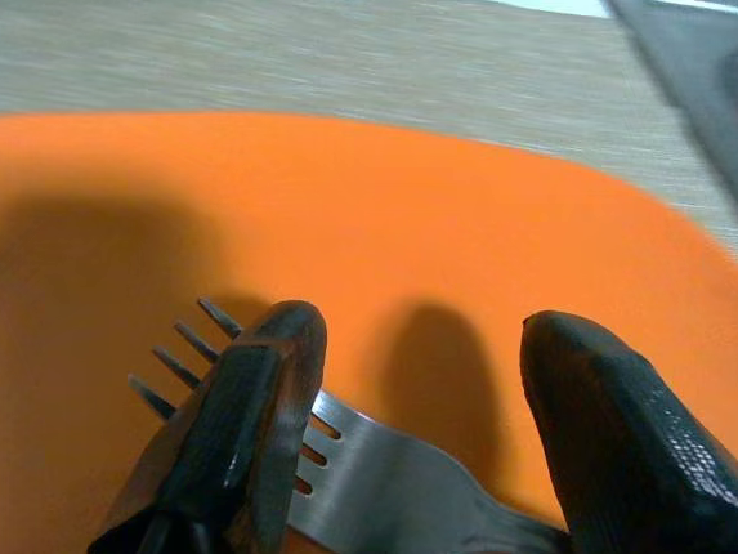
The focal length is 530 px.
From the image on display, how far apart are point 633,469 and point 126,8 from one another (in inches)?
10.51

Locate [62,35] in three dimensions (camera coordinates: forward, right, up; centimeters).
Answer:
(21.6, -12.5, 9.9)

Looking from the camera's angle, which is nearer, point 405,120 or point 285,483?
point 285,483

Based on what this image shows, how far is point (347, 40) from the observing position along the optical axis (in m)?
0.238

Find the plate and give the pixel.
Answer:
(415, 208)

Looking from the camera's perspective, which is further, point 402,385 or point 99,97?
point 99,97

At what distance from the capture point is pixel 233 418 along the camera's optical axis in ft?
0.214

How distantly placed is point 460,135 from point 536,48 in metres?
0.098

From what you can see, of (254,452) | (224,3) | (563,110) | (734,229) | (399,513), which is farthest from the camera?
(224,3)

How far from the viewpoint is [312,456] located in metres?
0.101

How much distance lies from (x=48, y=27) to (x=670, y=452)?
0.262m

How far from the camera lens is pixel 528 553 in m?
0.086

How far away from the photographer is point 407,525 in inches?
3.57

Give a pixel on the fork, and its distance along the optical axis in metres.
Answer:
(388, 483), 0.096 metres

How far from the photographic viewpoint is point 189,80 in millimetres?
202

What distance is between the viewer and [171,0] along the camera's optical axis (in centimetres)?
24.7

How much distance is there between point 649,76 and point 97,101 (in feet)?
0.800

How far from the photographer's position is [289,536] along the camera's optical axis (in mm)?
92

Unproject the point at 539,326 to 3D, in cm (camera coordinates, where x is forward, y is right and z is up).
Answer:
(9.5, 3.1, -0.9)
